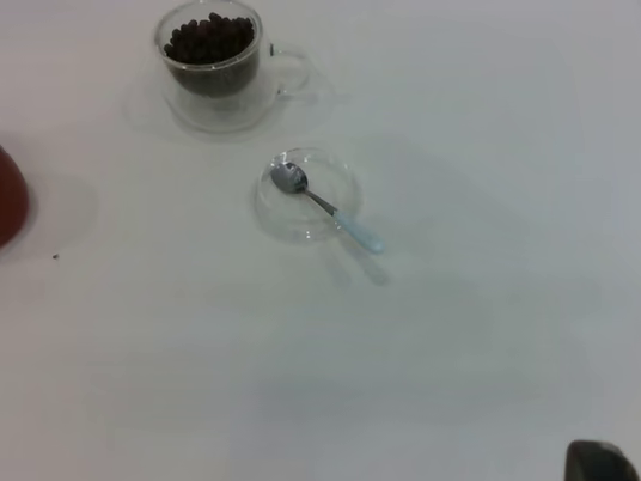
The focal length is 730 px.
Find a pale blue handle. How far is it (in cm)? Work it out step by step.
Position in the image: (367, 239)
Opposite edges: (333, 213), (383, 251)
Size in the image = √((383 − 333)² + (251 − 213)²) = 63 px
Physical size ≈ 5.2 cm
Depth = focal length × physical size / size in the image = 730 × 5.2 / 63 = 60.3 cm
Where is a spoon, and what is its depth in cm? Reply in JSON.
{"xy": [288, 176], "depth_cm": 58.9}
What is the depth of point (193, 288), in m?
0.540
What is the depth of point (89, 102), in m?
0.638
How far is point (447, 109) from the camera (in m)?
0.634
